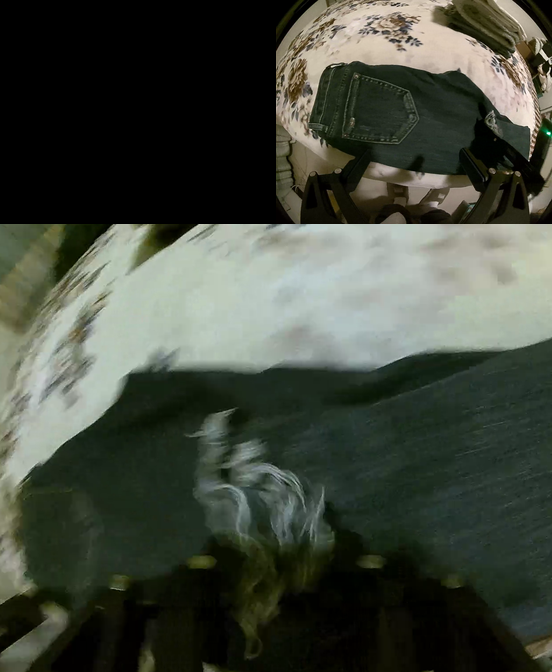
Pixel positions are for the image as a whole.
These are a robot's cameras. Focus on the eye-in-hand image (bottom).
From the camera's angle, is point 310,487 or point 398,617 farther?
point 310,487

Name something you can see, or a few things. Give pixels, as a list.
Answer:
- jeans [418,449]
- white frayed threads [258,493]

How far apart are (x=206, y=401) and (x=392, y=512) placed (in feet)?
0.413

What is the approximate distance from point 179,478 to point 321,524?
3.63 inches

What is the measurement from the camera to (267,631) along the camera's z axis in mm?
103

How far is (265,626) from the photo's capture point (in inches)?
4.10

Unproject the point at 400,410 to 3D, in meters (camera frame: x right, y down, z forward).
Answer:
(0.061, -0.018, 0.123)

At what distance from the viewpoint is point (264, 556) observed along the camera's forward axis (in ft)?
0.389

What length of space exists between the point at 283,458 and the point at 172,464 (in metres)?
0.076

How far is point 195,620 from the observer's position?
0.066 m

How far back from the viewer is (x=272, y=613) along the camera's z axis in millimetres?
105

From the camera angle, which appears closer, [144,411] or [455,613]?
[455,613]

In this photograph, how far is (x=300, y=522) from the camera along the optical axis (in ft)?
0.404

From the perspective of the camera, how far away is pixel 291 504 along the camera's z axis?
0.128m

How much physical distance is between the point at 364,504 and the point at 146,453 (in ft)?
0.480

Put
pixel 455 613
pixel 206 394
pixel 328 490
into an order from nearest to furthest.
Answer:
pixel 455 613 → pixel 328 490 → pixel 206 394

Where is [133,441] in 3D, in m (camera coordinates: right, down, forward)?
(-0.106, -0.004, 0.185)

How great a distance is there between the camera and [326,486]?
12.8 cm
